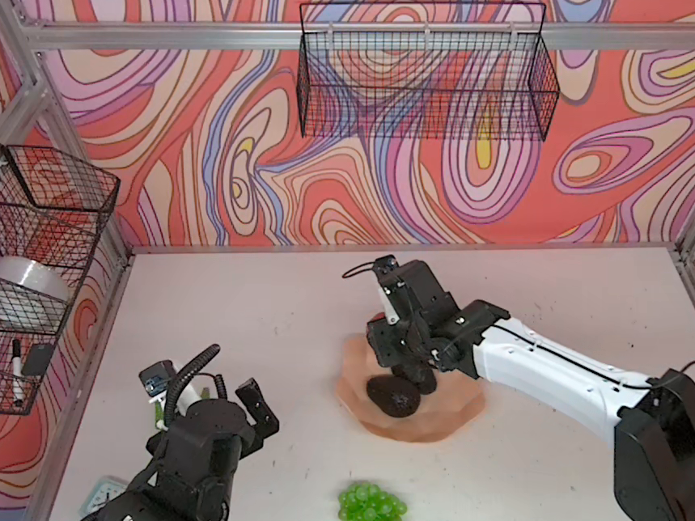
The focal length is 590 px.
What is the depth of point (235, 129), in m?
1.068
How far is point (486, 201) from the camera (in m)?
1.203
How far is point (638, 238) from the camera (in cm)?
128.7
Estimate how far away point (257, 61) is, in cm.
98.0
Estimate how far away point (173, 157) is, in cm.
110.3
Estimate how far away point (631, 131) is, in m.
1.077
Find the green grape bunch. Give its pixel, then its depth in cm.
(367, 509), 83.5 cm
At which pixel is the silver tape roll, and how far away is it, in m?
(10, 291), 0.708 m
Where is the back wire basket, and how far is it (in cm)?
(462, 71), 100.0 cm
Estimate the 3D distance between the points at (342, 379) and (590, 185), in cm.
63.1
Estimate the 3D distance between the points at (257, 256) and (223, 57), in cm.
41.3
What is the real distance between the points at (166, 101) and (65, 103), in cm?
16.5
